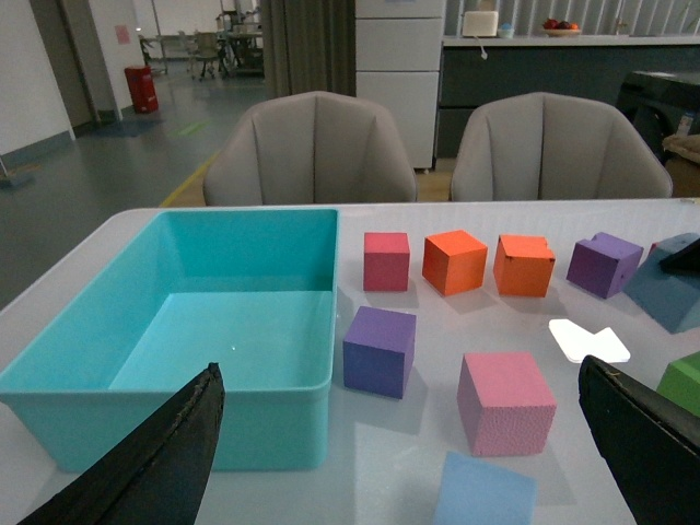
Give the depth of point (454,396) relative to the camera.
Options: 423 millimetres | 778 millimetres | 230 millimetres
423 millimetres
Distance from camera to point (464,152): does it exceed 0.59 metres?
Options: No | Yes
Yes
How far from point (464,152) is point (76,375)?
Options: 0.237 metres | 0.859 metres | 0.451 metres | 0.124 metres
0.859 metres
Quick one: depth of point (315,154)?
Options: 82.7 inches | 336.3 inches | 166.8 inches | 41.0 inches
41.0 inches
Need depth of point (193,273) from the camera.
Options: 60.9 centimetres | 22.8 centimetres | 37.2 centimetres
60.9 centimetres
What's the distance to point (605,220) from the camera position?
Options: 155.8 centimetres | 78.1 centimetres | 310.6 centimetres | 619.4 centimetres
78.1 centimetres
